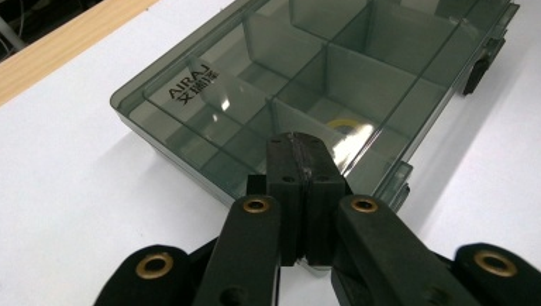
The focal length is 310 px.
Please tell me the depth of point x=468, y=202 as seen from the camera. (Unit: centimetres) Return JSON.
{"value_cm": 15.1}
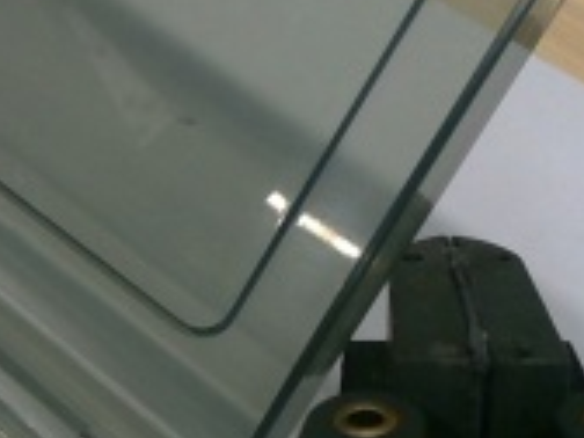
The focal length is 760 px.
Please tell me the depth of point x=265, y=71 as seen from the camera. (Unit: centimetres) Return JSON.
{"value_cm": 16.5}
